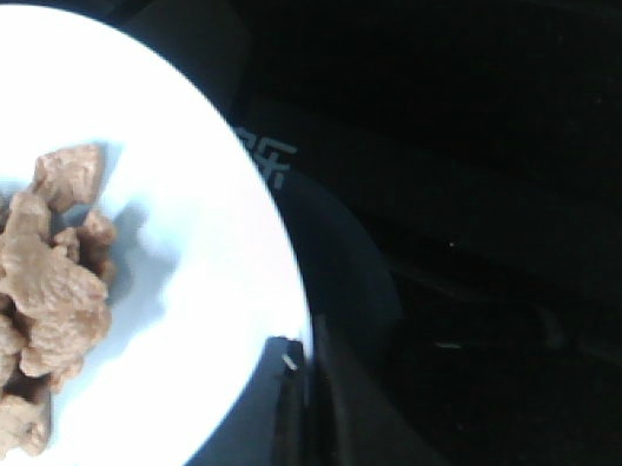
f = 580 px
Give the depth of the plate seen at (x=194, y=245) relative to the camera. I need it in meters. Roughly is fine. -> 0.13 m
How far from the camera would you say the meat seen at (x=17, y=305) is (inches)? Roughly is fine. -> 5 in
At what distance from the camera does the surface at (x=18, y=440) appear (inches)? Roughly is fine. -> 6 in
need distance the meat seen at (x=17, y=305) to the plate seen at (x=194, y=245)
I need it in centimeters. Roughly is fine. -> 4 cm
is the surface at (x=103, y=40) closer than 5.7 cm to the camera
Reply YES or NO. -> NO
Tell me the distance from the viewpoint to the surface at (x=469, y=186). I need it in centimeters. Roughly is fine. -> 17 cm
